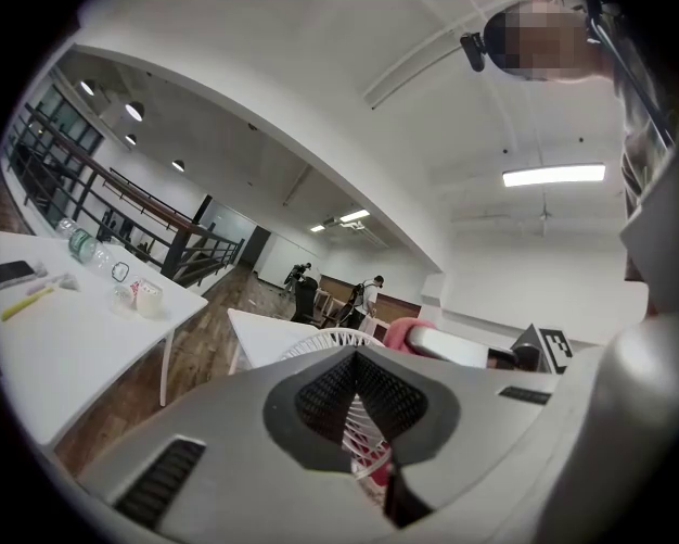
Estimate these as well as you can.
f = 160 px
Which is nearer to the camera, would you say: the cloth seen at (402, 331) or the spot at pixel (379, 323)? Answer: The cloth seen at (402, 331).
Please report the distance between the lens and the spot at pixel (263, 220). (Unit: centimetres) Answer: Approximately 551.4 cm.
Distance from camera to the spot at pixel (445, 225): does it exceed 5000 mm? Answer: Nope.
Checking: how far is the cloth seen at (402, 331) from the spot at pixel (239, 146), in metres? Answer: Approximately 5.438 m.
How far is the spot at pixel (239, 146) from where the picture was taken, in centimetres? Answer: Approximately 333.1 cm.
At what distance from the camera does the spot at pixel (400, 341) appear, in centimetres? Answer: Approximately 15.7 cm.
